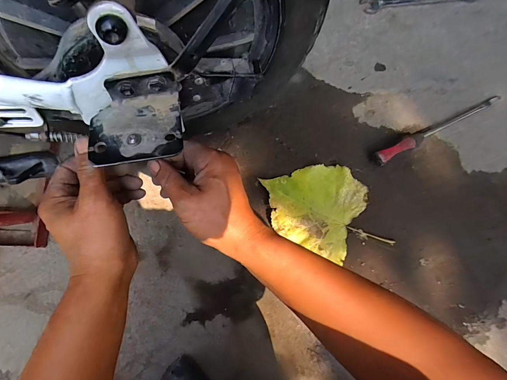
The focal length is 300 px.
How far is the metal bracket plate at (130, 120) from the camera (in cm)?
21.6
